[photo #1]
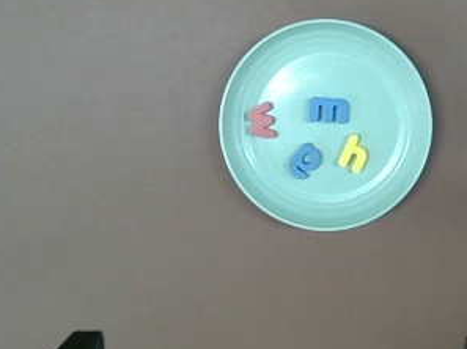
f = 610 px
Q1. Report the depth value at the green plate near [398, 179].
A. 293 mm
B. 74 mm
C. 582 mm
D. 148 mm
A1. C.

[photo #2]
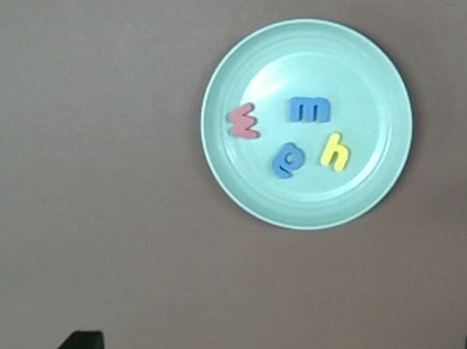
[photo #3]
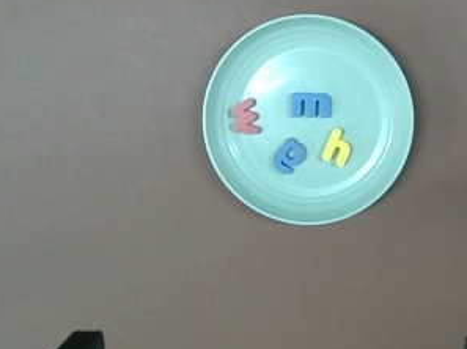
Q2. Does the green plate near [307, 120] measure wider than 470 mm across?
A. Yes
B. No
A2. B.

